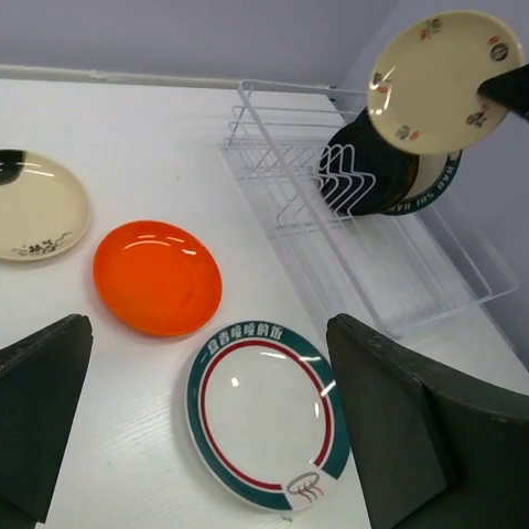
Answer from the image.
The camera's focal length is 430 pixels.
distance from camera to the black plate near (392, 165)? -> 628 millimeters.
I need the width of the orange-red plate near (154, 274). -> 147 millimeters.
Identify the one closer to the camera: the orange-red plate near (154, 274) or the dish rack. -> The orange-red plate.
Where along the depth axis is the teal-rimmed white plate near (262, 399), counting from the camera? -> 475 millimeters.
